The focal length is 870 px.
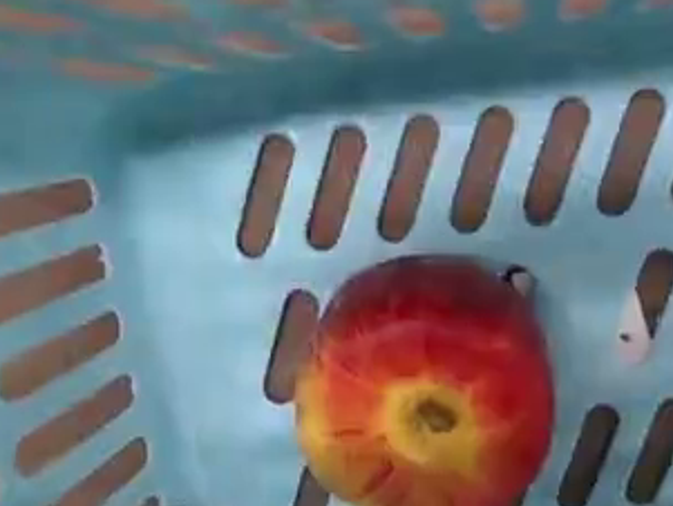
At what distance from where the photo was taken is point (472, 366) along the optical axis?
20.2 cm

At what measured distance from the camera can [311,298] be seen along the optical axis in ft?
0.886

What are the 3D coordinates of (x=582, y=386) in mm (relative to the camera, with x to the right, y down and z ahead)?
(75, 41, 257)

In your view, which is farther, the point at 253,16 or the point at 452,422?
the point at 452,422

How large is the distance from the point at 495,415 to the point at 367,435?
1.22 inches

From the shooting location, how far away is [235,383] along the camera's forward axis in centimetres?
28.0

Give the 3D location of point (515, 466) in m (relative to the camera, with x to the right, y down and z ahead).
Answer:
(0.044, 0.053, 0.208)

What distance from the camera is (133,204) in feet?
0.895

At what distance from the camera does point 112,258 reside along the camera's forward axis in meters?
0.264

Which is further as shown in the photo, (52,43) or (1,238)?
(1,238)

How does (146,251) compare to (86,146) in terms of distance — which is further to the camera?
(146,251)

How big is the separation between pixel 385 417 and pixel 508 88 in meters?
0.102

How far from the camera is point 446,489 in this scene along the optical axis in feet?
0.687

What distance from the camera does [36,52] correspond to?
184 mm

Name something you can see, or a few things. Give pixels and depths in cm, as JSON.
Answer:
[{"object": "red apple", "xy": [423, 388], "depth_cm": 20.3}]

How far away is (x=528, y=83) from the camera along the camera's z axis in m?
0.244

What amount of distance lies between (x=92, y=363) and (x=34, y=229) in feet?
0.134
